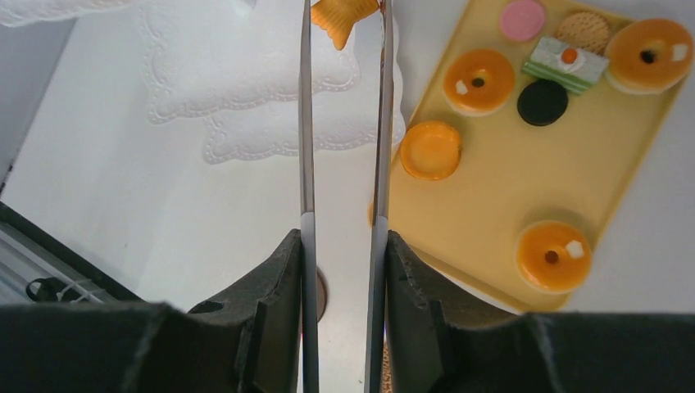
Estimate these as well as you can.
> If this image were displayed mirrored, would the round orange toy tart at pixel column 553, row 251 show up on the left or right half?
left
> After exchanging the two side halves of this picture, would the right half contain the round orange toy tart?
no
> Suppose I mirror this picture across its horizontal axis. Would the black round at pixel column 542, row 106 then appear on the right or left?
right
